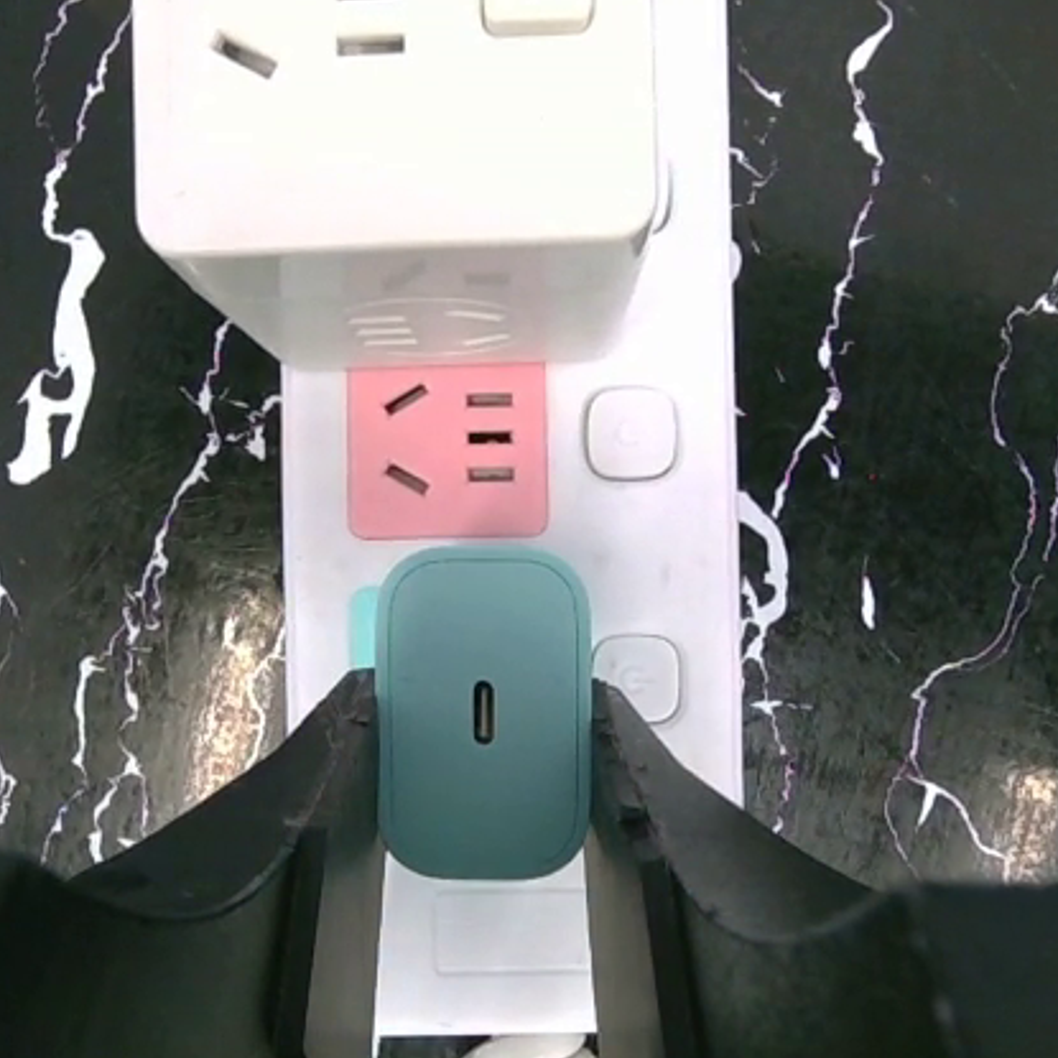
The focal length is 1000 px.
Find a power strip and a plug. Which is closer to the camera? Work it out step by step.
Power strip: pixel (480, 957), depth ≈ 17.3 cm
Plug: pixel (401, 156), depth ≈ 10.8 cm
Depths: 10.8 < 17.3
Closer to the camera: plug
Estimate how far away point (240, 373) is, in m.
0.20
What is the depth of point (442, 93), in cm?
10.7
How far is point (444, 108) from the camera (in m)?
0.11
